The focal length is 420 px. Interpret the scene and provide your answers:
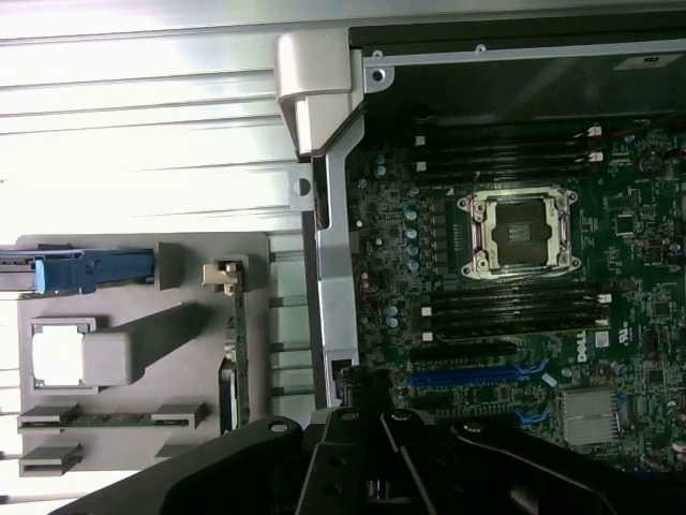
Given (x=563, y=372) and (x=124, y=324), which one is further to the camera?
(x=563, y=372)

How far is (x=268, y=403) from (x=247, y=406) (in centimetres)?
4.3

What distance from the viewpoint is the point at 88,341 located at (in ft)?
0.741

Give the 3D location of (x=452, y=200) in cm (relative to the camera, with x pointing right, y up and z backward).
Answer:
(9.2, 5.2, -34.9)

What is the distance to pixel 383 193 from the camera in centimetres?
35.0

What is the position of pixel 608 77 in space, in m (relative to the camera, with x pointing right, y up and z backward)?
(0.166, 0.115, -0.260)

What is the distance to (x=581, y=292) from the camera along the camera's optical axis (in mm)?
352

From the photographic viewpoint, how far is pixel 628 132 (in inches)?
13.46

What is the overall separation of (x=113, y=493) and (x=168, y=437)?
33.1 cm

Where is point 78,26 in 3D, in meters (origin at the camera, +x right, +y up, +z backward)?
(-0.227, 0.204, -0.360)

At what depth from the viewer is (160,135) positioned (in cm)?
36.5

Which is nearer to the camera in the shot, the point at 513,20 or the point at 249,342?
the point at 513,20

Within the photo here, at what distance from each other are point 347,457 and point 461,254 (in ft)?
0.937

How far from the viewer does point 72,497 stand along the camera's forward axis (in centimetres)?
37.7

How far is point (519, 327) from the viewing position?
352 mm

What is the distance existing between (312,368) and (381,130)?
0.209m

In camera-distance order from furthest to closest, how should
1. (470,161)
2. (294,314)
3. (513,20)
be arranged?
(294,314) → (470,161) → (513,20)

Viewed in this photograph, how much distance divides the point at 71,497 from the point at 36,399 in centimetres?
9.6

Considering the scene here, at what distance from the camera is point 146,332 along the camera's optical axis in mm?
251

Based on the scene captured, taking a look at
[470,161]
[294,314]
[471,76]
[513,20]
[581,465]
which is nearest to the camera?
[581,465]

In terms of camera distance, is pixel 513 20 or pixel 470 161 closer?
pixel 513 20

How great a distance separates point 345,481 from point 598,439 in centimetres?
36.6

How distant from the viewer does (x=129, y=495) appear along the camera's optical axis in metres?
0.075
